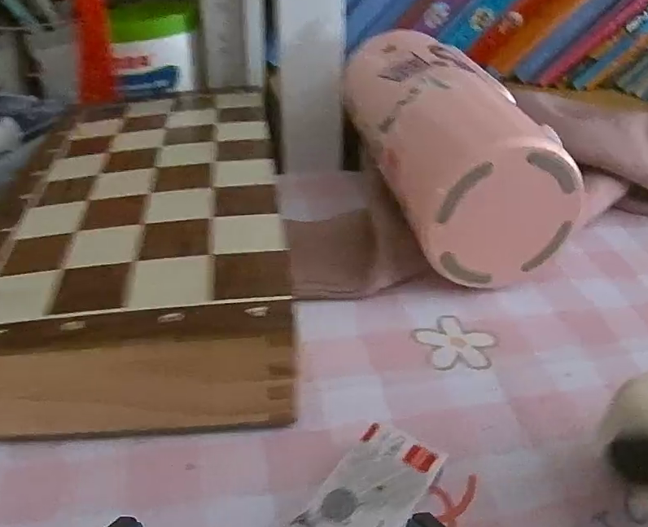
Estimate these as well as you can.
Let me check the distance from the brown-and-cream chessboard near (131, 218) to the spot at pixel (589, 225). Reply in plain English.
About 11 in apart.
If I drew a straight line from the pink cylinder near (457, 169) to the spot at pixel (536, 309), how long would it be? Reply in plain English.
Best guess: 4 in.
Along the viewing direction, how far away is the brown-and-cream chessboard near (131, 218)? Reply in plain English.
Close to 11 in.
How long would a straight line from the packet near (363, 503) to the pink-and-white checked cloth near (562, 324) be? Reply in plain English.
Looks like 6 in.
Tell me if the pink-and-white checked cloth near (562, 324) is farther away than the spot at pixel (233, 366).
yes
